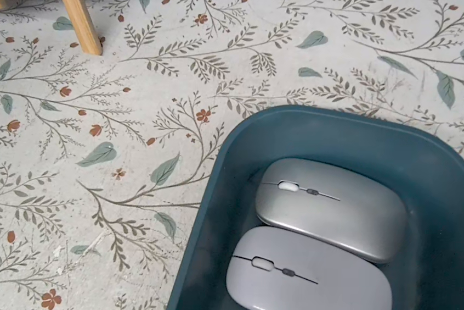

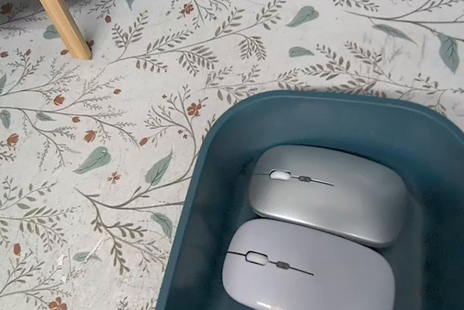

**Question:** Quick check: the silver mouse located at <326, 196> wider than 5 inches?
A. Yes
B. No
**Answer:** B

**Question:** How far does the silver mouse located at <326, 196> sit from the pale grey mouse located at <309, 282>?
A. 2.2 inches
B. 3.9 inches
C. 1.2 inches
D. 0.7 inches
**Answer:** A

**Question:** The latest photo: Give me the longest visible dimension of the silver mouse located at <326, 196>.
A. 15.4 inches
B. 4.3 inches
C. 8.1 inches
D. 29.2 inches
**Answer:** B

